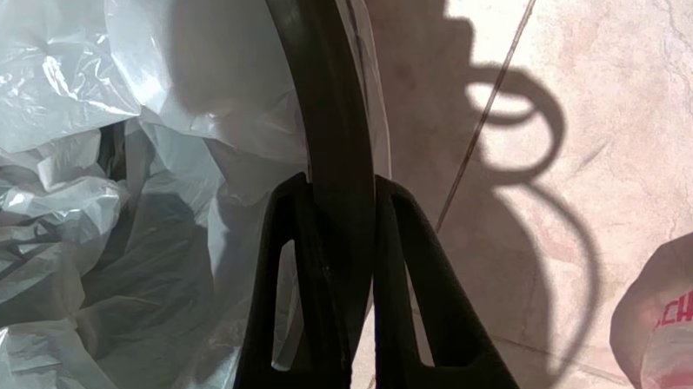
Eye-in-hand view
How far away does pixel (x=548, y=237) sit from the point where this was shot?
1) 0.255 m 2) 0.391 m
2

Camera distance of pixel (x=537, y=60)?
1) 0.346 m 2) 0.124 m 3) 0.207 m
1

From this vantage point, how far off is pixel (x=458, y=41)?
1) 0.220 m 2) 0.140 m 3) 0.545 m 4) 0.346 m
4

